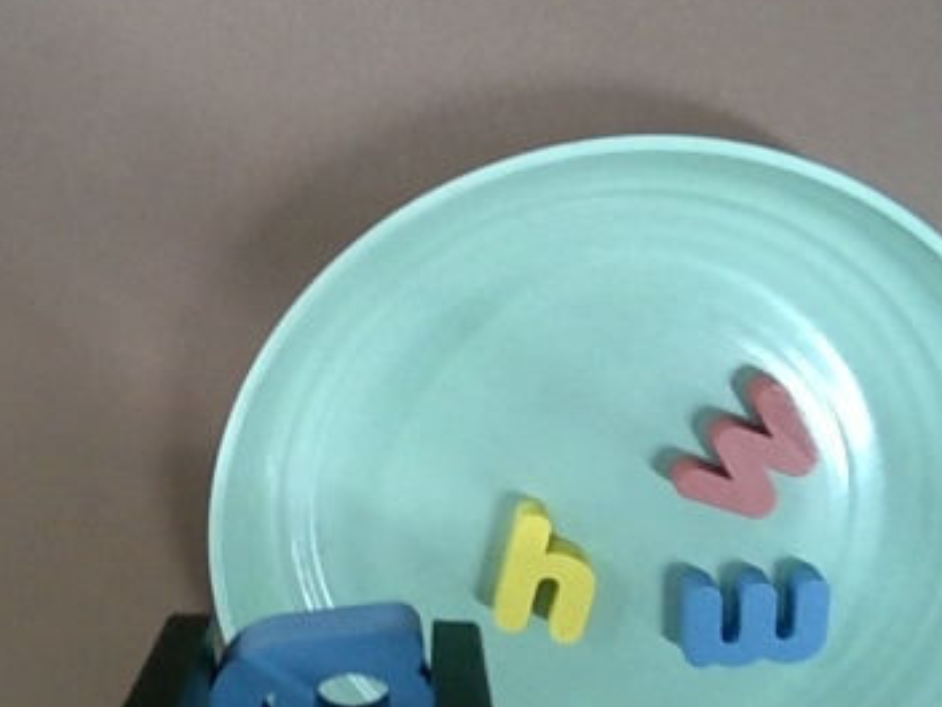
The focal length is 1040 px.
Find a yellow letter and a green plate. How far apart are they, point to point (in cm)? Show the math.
Yellow letter: at (547, 571), depth: about 26.2 cm
Green plate: at (533, 333), depth: about 25.5 cm
Difference in the image plane: about 6.0 cm
Depth difference = 26.2 - 25.5 = 0.7 cm
Distance = sqrt(difference in the image plane^2 + depth difference^2) = sqrt(6.0^2 + 0.7^2) = 6.0 cm
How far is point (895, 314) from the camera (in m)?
0.243
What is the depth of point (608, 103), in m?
0.245
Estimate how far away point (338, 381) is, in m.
0.254
